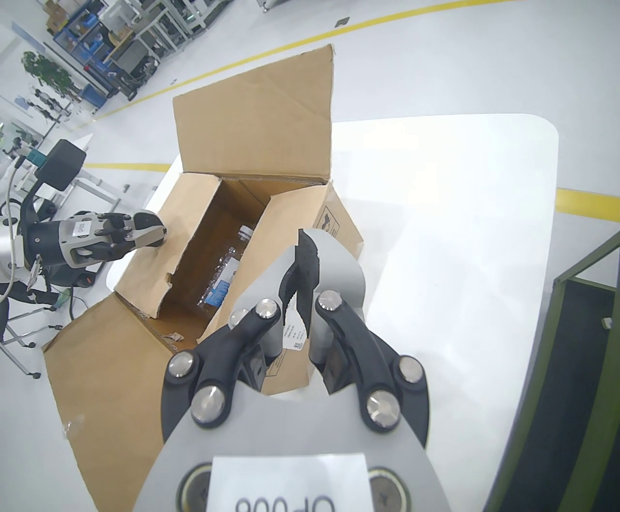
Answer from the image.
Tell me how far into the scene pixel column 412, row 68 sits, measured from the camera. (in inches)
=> 51.1 inches from the camera.
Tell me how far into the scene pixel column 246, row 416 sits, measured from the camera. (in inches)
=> 2.2 inches from the camera.
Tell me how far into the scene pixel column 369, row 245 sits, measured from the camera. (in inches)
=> 14.4 inches from the camera.
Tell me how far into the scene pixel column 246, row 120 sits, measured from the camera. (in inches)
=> 11.3 inches from the camera.
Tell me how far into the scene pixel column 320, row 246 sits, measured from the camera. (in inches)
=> 4.1 inches from the camera.
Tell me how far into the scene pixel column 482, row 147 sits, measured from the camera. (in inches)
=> 13.2 inches from the camera.
